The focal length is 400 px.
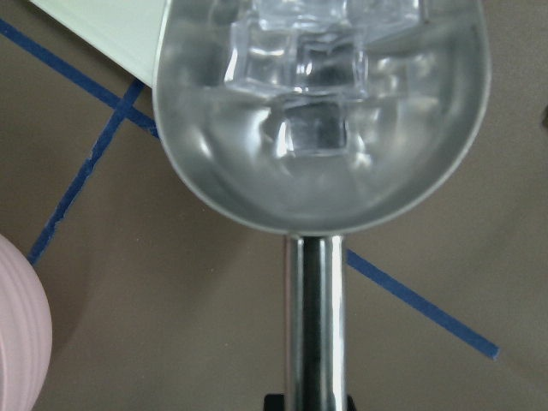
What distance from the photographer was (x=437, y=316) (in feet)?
0.91

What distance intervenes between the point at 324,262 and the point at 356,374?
22.2 centimetres

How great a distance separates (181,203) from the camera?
0.966 ft

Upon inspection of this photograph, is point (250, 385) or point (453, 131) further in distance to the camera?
point (250, 385)

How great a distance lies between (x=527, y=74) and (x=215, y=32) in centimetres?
23.0

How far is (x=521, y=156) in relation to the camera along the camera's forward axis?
0.885 feet

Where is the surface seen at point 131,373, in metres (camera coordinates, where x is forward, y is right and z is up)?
(0.303, -0.110, -0.130)

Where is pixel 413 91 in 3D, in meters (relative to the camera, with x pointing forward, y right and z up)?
(0.132, 0.046, 0.038)

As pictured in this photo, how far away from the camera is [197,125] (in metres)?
0.14

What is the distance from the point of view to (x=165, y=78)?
0.15 meters

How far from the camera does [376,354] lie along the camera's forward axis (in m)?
0.28

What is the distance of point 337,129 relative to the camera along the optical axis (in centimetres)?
13.1

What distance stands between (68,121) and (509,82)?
0.32 metres

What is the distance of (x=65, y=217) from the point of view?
303 millimetres

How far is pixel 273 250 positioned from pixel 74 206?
0.511ft

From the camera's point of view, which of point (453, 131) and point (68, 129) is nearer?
point (453, 131)

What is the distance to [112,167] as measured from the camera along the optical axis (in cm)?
29.8

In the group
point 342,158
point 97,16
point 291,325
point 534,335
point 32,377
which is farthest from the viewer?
point 97,16

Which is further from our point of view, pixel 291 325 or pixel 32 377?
pixel 32 377

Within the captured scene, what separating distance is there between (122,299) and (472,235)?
0.26 metres

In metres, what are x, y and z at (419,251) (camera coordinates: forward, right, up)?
(0.279, 0.101, -0.033)

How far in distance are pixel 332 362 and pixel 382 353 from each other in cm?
20.6

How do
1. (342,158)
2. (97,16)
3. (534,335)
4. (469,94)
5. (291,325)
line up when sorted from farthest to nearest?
(97,16) > (534,335) > (469,94) > (342,158) > (291,325)
